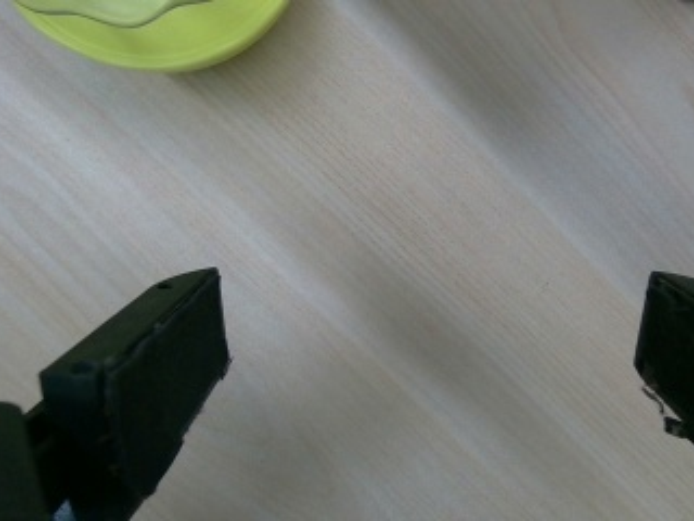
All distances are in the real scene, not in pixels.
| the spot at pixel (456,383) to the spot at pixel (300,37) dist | 0.134 metres. |
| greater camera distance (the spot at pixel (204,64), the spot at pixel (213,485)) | The spot at pixel (213,485). |
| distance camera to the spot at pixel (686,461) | 0.168 metres. |
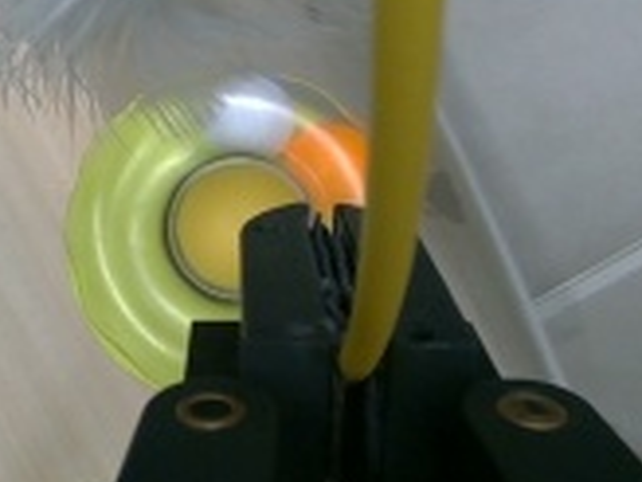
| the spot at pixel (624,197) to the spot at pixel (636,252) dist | 0.031 metres. |
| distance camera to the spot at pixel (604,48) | 0.472 metres. |
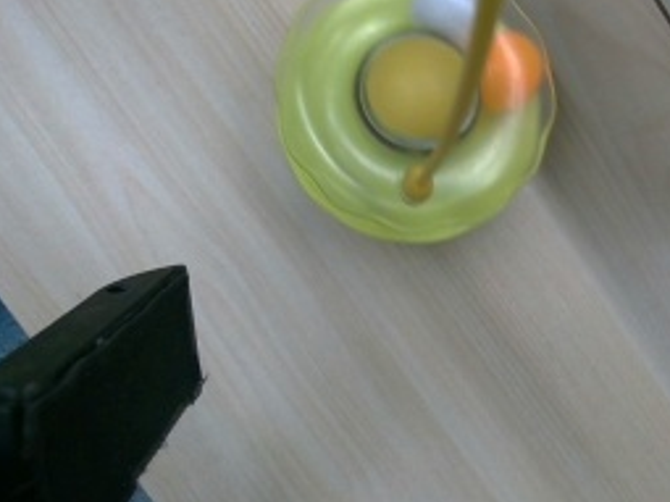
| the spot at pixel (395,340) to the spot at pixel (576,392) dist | 0.076 metres. |
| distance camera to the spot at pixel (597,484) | 0.219 metres. |
